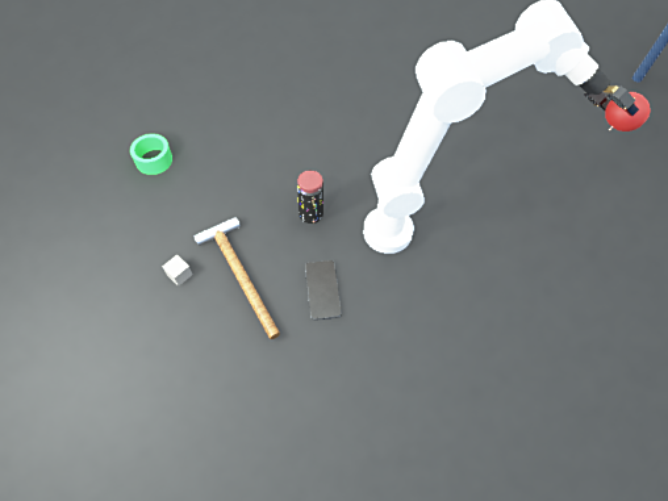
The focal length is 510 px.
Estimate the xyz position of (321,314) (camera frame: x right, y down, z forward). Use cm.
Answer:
(-2.9, 14.4, 112.9)

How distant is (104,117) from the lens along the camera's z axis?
4.708 ft

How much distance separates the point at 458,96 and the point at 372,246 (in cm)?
46.5

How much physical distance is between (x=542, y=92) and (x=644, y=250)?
1.819 feet

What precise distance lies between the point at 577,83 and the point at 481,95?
299 millimetres

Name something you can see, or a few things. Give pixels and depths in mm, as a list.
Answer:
- hammer (238, 271): 1161 mm
- cube (178, 270): 1139 mm
- jar (310, 196): 1165 mm

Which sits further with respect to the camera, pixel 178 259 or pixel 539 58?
pixel 178 259

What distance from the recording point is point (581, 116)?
1.48 meters

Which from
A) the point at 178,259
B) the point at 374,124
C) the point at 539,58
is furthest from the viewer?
the point at 374,124

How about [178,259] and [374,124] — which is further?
[374,124]

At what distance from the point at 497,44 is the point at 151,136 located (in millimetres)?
882

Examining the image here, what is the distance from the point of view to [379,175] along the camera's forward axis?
1.09 metres

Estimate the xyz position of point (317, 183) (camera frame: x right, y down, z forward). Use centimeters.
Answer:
(-3.9, -15.1, 115.6)

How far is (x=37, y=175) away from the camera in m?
1.32

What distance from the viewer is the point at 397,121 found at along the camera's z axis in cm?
145.2

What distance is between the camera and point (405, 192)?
104.0 centimetres

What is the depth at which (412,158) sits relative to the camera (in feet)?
3.22

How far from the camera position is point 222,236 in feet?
3.98
